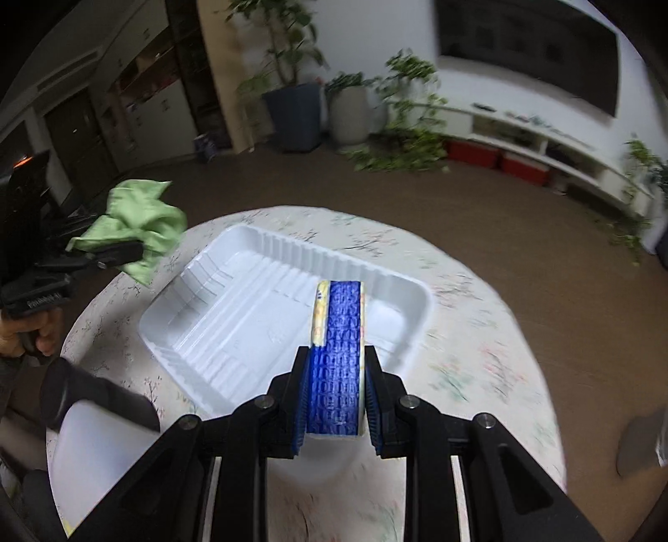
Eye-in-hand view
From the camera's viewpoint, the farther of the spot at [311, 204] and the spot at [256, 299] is the spot at [311, 204].
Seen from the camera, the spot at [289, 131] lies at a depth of 158.2 cm.
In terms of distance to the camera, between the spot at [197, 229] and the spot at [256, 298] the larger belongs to the spot at [197, 229].
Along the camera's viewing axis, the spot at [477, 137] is 118.0 cm out.
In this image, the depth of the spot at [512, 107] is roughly 105.5 cm.
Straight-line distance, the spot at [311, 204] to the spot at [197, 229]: 93.6 cm.
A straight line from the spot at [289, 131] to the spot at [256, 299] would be 176.8 cm long.
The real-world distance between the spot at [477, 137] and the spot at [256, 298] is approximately 161.6 cm.
